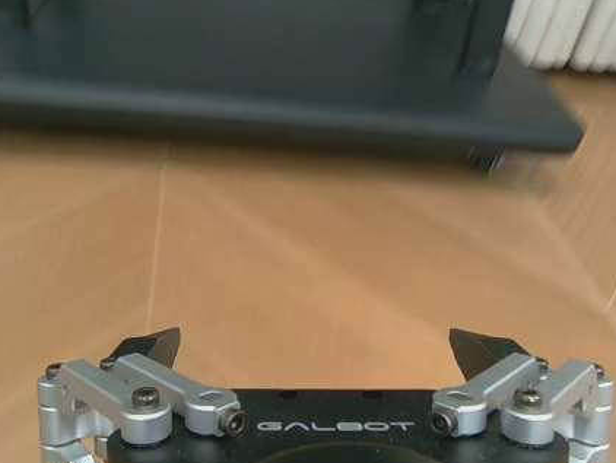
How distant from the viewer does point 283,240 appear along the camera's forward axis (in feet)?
1.599

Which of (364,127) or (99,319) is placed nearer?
(99,319)

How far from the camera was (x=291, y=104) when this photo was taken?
505mm

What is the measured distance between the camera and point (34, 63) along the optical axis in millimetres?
486

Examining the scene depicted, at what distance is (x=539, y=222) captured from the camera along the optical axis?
57.1 centimetres

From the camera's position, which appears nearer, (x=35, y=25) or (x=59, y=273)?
(x=59, y=273)

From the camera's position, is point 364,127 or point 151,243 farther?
point 364,127

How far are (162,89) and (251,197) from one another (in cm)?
12.4

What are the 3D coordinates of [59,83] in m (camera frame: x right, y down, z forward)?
(-0.210, -0.125, 0.467)

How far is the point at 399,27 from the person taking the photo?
2.279 ft

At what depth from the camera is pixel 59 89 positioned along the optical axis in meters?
0.466

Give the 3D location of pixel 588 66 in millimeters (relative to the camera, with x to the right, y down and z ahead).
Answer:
(425, -251, 863)

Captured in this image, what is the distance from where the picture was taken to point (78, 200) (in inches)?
19.06

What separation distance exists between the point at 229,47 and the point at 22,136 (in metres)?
0.223

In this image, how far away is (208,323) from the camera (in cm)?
40.6

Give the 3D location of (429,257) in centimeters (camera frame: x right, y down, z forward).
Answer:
(10.6, 2.2, 50.2)

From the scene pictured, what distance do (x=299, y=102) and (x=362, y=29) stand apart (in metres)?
0.215

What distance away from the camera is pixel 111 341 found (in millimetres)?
388

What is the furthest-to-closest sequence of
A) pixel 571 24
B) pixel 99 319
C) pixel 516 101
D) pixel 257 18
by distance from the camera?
pixel 571 24, pixel 257 18, pixel 516 101, pixel 99 319

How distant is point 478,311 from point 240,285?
0.190 m

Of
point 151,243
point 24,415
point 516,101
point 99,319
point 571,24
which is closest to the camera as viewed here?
point 24,415

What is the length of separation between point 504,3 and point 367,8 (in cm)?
20.8

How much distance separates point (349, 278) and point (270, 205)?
108 millimetres
